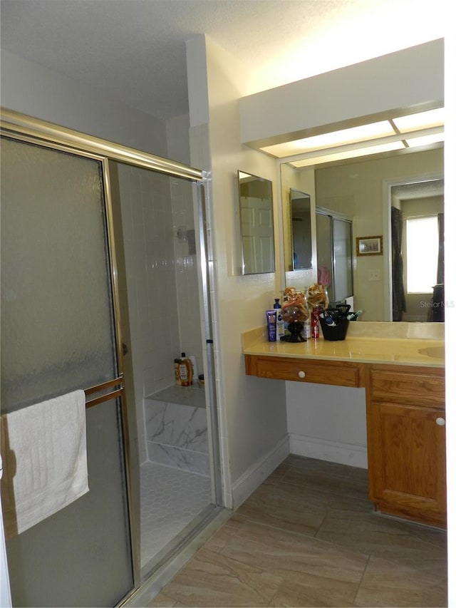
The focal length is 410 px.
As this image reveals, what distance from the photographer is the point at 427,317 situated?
2303mm

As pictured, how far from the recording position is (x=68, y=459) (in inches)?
53.1

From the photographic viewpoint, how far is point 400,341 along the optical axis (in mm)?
2359

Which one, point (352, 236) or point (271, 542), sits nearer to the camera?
point (271, 542)

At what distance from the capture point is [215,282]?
211 centimetres

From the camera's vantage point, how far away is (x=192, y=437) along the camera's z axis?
270 centimetres

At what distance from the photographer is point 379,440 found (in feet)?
6.54

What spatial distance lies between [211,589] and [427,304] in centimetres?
178

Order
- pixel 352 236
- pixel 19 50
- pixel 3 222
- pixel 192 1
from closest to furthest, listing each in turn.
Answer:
1. pixel 3 222
2. pixel 192 1
3. pixel 19 50
4. pixel 352 236

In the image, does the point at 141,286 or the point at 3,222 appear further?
the point at 141,286

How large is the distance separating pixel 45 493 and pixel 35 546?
190mm

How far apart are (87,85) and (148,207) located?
850 mm

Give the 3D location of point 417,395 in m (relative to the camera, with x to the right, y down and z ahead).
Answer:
(0.87, 0.42, 1.88)

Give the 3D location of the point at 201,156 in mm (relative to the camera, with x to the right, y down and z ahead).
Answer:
(-132, -746, 2078)

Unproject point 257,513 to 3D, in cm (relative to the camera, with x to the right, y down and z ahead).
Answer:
(16, 111, 218)

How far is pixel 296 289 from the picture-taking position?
273 centimetres

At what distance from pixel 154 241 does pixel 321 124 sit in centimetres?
145

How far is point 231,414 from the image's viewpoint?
7.30ft

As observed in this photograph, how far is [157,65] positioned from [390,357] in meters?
1.98

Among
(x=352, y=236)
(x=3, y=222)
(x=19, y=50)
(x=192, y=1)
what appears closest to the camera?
(x=3, y=222)

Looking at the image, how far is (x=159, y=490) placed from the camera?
2.51 meters

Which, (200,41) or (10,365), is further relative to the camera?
(200,41)

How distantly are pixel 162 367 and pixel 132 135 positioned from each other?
5.46 feet
